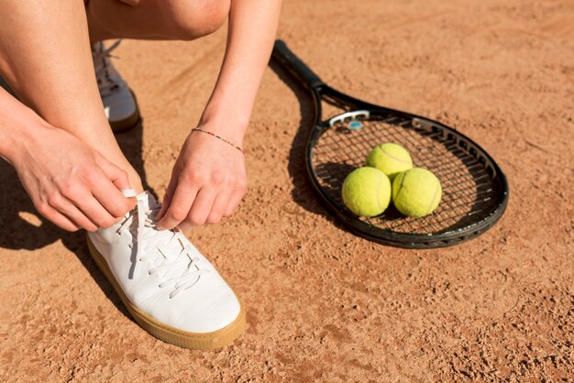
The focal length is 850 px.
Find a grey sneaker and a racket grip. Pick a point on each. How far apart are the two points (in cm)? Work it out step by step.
Grey sneaker: at (114, 90), depth ≈ 143.0 cm
Racket grip: at (295, 65), depth ≈ 156.7 cm
Offset in the image plane ≈ 31.2 cm
Depth offset = 156.7 - 143.0 = 13.7 cm
Straight-line distance = sqrt(offset in the image plane^2 + depth offset^2) = sqrt(31.2^2 + 13.7^2) = 34.1 cm
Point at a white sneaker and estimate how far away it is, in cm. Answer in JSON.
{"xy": [167, 280], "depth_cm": 110.2}
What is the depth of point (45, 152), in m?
0.971
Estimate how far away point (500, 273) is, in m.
1.193
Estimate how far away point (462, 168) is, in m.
1.357
